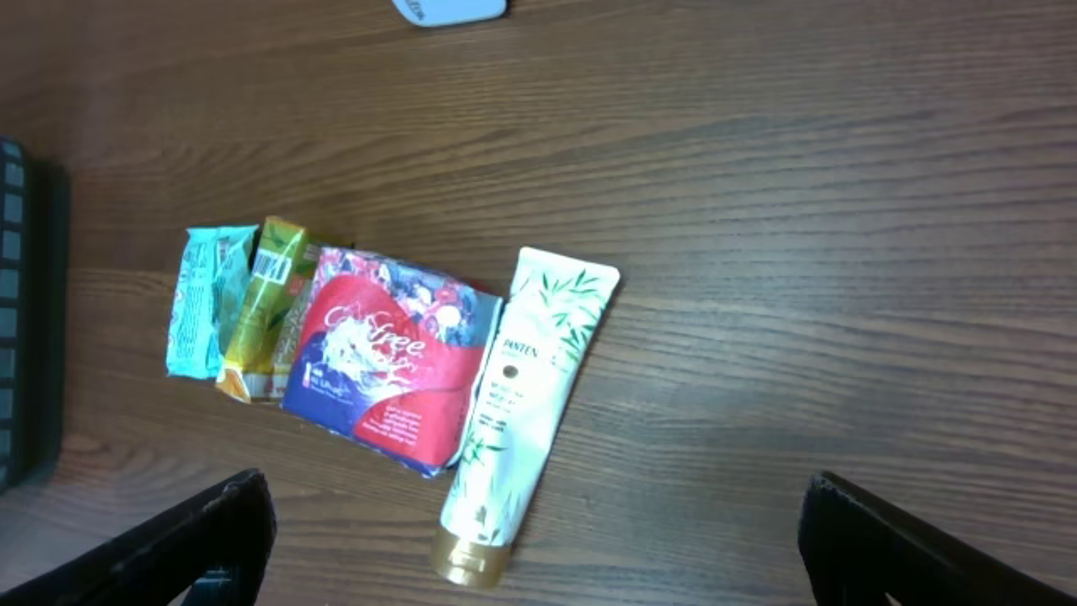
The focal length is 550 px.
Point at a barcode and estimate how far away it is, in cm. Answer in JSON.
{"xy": [271, 263], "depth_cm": 38.3}
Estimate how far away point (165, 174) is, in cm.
52.3
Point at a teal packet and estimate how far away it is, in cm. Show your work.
Position in the image: (214, 266)
Edges: (196, 377), (222, 228)
Apparent size = √((222 - 196)² + (377 - 228)²) = 151 px
Actual size ≈ 12.7 cm
Depth = focal length · actual size / apparent size = 550 · 12.7 / 151 = 46.3 cm
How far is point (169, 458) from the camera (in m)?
0.476
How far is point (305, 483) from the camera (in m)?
0.425
